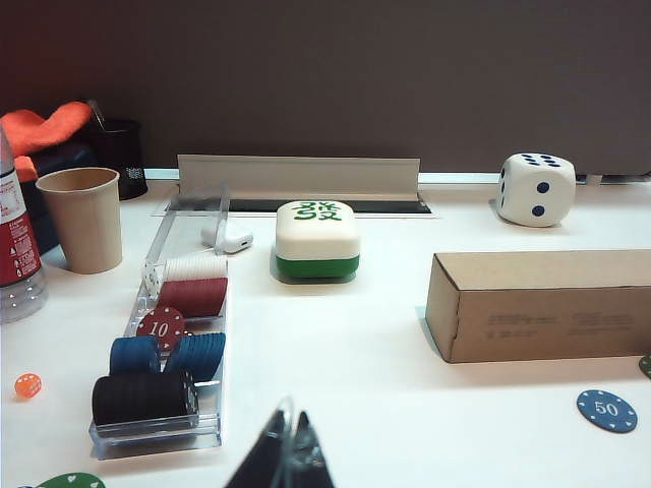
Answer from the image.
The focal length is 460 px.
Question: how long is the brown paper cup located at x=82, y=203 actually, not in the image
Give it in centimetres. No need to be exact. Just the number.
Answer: 11

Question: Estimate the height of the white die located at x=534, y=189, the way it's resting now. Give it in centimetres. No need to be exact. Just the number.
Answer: 8

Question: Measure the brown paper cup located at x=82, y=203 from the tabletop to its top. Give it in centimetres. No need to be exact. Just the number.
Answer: 9

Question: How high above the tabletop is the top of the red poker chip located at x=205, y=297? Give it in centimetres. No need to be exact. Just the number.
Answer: 4

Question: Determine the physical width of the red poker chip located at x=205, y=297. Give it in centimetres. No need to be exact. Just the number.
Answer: 3

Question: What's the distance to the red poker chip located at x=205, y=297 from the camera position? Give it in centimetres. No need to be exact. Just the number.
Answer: 39

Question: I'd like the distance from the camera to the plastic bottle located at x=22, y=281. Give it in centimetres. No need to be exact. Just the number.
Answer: 39

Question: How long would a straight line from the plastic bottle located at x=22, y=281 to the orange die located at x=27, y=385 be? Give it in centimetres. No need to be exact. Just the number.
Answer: 11

